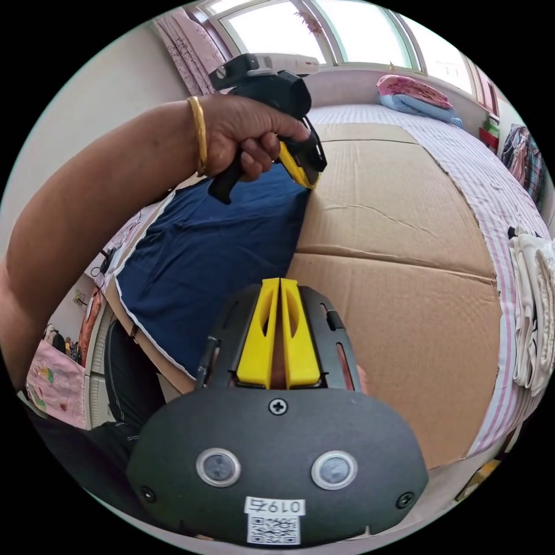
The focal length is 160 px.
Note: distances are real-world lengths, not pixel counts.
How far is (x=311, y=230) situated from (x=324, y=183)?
170 millimetres

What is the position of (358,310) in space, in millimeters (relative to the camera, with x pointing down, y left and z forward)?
(39, -113, 207)

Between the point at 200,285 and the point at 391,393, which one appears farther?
the point at 200,285

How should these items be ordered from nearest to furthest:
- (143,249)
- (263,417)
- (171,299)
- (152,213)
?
1. (263,417)
2. (171,299)
3. (143,249)
4. (152,213)

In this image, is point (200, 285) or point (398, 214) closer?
point (398, 214)

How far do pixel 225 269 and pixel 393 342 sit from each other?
31.7 cm

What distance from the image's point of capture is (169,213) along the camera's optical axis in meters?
0.622

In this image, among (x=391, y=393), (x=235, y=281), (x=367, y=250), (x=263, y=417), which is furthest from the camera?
(x=235, y=281)

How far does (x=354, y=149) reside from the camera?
410 millimetres

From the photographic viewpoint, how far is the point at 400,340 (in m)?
0.169

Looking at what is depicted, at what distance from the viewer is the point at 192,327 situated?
290 mm

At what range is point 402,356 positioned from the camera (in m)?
0.160

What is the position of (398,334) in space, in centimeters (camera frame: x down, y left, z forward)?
(6.9, -16.0, 17.4)

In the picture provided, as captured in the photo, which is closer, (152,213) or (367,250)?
(367,250)

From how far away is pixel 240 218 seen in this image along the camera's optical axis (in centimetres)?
38.3

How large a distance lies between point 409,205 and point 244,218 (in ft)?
1.242

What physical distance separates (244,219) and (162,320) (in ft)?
1.042

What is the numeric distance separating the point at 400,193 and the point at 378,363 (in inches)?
13.77

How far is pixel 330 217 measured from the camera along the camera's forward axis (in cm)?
29.7

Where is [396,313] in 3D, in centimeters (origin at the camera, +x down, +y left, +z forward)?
(4.2, -16.4, 18.5)

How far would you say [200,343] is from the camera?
10.53 inches

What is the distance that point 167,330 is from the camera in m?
0.310

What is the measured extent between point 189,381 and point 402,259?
0.424 meters
